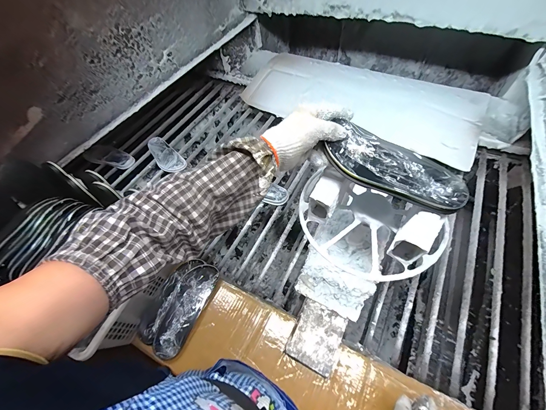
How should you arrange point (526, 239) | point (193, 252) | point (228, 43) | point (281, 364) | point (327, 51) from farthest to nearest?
point (327, 51) > point (228, 43) > point (526, 239) > point (281, 364) > point (193, 252)

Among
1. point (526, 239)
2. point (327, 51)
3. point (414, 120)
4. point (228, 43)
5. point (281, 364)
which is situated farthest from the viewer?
point (327, 51)

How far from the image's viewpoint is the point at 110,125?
2.829 feet

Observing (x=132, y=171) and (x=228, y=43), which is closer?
(x=132, y=171)

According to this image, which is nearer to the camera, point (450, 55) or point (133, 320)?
point (133, 320)

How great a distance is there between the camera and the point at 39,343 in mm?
199

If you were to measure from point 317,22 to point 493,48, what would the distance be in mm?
953

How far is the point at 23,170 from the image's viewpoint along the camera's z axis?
2.233 ft

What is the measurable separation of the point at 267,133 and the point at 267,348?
507 mm

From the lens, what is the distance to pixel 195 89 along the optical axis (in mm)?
1327

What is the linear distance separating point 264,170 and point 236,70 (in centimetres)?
116.4

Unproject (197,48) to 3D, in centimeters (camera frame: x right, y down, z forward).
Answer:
(-32.7, -67.0, 105.4)

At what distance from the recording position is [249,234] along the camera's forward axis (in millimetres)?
1368

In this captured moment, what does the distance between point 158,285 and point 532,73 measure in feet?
4.774

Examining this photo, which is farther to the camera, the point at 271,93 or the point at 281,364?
the point at 271,93

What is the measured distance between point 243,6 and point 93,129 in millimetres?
944

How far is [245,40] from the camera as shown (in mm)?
1303

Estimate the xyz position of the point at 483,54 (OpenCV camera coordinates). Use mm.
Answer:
(1109, -793, 1290)

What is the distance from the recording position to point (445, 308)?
921mm

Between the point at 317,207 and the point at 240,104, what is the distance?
94.0cm

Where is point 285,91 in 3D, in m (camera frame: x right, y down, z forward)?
(0.060, -0.552, 1.197)

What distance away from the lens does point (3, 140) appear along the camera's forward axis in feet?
2.117

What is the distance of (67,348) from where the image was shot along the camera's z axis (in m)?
0.220
